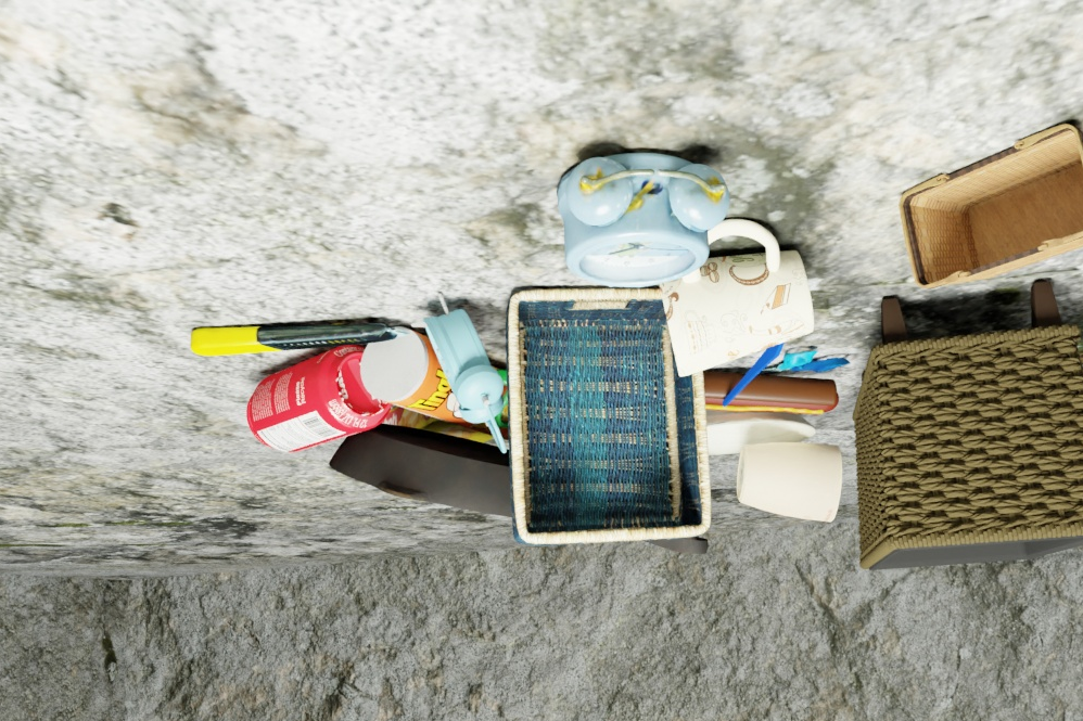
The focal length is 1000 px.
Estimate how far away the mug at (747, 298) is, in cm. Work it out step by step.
Opposite edges: (664, 311), (804, 267)
True size across the line of sight ≈ 10.0 cm
Size in the image = √((804 - 664)² + (311 - 267)²) = 147 px
Depth = focal length × true size / size in the image = 1000 × 10.0 / 147 = 68.0 cm
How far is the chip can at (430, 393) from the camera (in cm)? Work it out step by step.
Opposite edges: (399, 327), (471, 438)
True size across the line of sight ≈ 11.9 cm
Size in the image = √((471 - 399)² + (438 - 327)²) = 132 px
Depth = focal length × true size / size in the image = 1000 × 11.9 / 132 = 90.2 cm
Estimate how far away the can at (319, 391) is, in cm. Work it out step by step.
Opposite edges: (250, 429), (363, 382)
True size across the line of sight ≈ 10.8 cm
Size in the image = √((363 - 250)² + (429 - 382)²) = 122 px
Depth = focal length × true size / size in the image = 1000 × 10.8 / 122 = 88.5 cm
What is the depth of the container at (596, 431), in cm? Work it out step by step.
Opposite edges: (608, 288), (608, 541)
True size across the line of sight ≈ 19.3 cm
Size in the image = 541 - 288 = 253 px
Depth = focal length × true size / size in the image = 1000 × 19.3 / 253 = 76.3 cm
